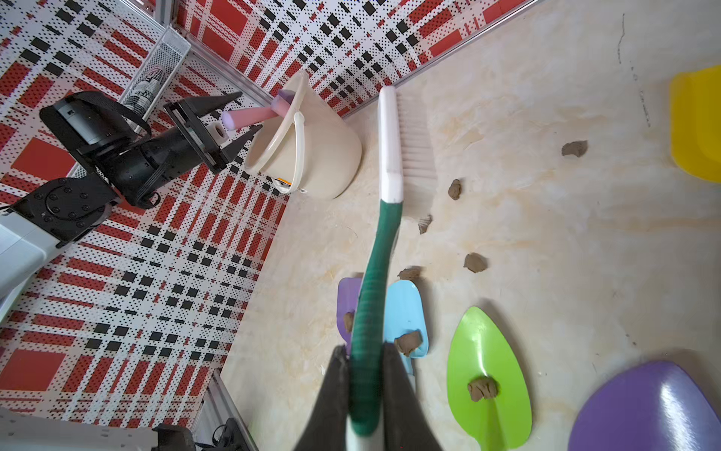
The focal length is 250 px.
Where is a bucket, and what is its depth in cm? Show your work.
Position in the image: (304, 151)
Endpoints: (282, 192), (331, 109)
Size in the image = √((331 − 282)² + (192 − 109)²) = 96 px
Real size ≈ 18.0 cm
Depth = focal length × real size / size in the image = 250 × 18.0 / 96 = 46.9 cm
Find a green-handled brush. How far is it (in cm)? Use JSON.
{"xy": [404, 146], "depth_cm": 13.4}
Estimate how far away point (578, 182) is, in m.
0.24
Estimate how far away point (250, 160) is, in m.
0.54
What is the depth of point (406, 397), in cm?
7.0
